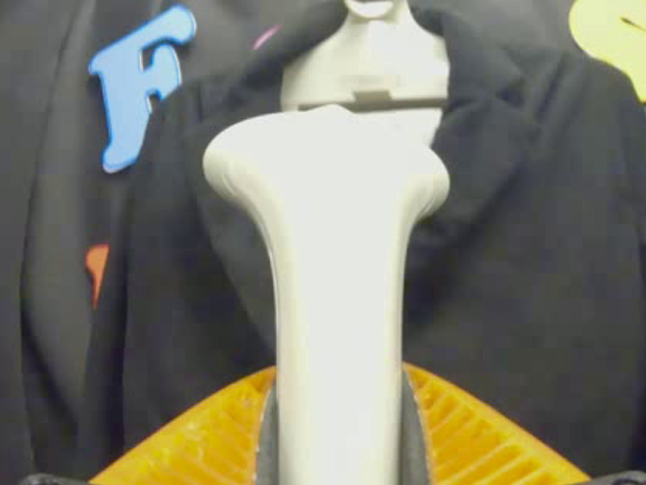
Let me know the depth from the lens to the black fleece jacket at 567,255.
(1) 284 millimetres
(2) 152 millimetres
1

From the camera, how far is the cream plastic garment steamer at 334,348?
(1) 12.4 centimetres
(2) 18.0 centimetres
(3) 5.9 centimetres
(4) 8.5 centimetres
1

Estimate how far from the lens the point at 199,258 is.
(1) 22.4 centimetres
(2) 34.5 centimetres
2

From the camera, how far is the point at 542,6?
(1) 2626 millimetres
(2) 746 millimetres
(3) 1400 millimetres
2

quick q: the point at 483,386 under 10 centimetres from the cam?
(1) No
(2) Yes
1

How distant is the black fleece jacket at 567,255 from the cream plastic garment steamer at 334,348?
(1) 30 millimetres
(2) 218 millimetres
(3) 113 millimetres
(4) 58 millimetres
2

